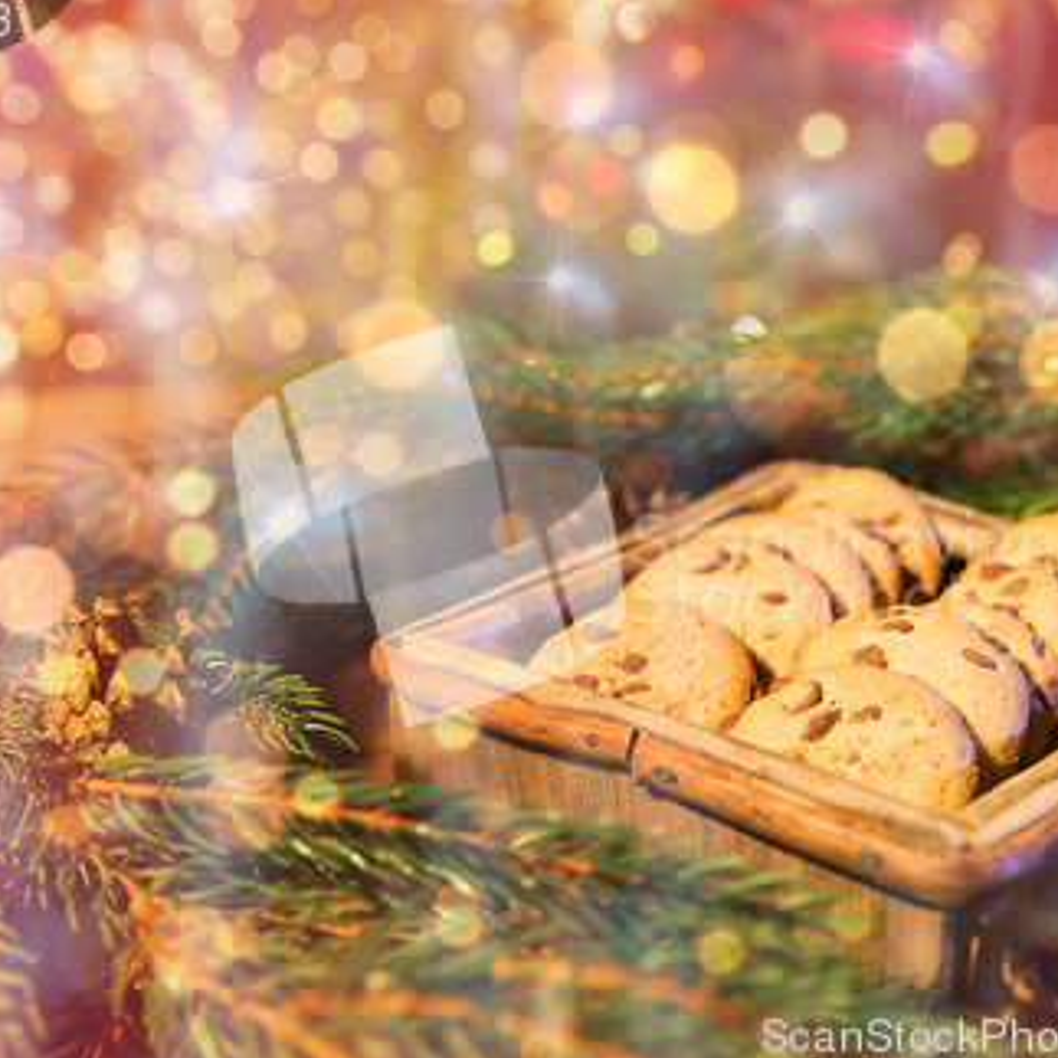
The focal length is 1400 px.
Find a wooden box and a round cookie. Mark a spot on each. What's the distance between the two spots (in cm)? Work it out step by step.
Wooden box: at (800, 797), depth ≈ 31.0 cm
Round cookie: at (941, 669), depth ≈ 35.1 cm
Offset in the image plane ≈ 4.7 cm
Depth offset = 35.1 - 31.0 = 4.1 cm
Total distance = √(offset in the image plane² + depth offset²) = √(4.7² + 4.1²) = 6.2 cm
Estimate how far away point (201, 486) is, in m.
0.44
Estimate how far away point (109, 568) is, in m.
0.42
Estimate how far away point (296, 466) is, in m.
0.41
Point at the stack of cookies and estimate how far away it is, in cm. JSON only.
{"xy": [886, 640], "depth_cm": 36.3}
